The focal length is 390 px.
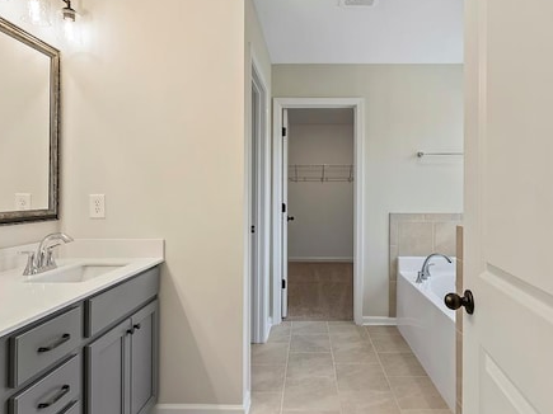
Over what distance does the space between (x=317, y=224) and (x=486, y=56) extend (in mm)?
6106

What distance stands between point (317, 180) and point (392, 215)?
3343 millimetres

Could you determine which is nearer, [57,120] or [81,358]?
[81,358]

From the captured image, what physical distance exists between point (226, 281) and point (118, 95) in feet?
3.75

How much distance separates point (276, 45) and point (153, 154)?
1561 millimetres

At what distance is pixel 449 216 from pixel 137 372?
2.81m

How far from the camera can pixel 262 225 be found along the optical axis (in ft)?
10.6

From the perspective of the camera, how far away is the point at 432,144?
3.50 meters

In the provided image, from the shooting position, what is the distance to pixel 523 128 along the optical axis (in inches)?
26.3

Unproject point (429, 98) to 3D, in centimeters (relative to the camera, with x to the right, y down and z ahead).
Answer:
(142, -101, 349)

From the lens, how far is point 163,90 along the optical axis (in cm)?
213

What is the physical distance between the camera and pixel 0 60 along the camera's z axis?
1.79m

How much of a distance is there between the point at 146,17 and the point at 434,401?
268 cm

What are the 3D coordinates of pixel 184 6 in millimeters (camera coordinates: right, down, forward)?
(-483, -1074, 2109)

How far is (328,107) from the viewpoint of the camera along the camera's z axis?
3.60 metres

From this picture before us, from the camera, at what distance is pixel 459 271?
1.65m

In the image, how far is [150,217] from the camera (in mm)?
2168

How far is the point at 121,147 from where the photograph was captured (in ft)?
7.09

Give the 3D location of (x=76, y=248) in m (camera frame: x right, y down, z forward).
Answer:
(-1.05, 0.22, 2.20)

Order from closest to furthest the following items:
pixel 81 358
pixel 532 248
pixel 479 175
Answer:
pixel 532 248 < pixel 479 175 < pixel 81 358

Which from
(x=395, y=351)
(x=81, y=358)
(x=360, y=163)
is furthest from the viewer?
(x=360, y=163)

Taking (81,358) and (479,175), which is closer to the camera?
(479,175)

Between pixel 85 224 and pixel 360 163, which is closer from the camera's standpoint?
pixel 85 224
